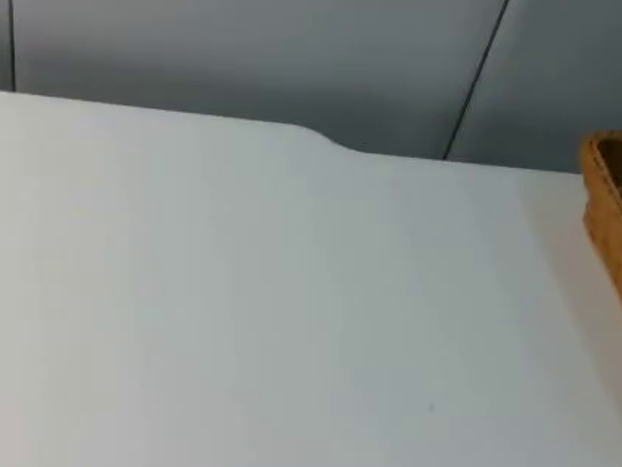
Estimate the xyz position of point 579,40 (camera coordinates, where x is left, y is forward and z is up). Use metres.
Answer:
(-0.237, 0.830, 0.169)

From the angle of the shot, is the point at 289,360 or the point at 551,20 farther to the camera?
the point at 551,20

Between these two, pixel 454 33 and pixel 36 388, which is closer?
pixel 36 388

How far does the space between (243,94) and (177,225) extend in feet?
0.69

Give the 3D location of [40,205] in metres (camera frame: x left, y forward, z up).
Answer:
(0.198, 0.668, 0.020)

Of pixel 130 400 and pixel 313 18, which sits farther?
pixel 313 18

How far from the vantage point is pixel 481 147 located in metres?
0.90

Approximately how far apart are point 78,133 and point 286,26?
0.671 feet

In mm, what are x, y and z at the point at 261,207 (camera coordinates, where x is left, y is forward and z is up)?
(39, 714, 20)

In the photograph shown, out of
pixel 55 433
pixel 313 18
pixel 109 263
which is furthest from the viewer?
pixel 313 18

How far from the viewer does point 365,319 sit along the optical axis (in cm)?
64.6

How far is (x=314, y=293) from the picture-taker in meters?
0.66

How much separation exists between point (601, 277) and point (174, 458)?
384 mm

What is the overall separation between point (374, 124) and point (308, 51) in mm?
101

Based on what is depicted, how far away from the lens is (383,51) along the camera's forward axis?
82.7 cm

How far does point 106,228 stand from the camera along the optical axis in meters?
0.66

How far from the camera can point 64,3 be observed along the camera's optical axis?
785 mm

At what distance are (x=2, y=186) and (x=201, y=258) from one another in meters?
0.16

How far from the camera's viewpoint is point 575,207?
2.611 feet

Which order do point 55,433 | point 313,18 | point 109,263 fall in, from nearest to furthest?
point 55,433, point 109,263, point 313,18

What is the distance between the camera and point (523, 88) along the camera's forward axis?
859 mm

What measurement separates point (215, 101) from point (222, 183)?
0.15m

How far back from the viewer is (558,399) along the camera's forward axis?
2.056 feet
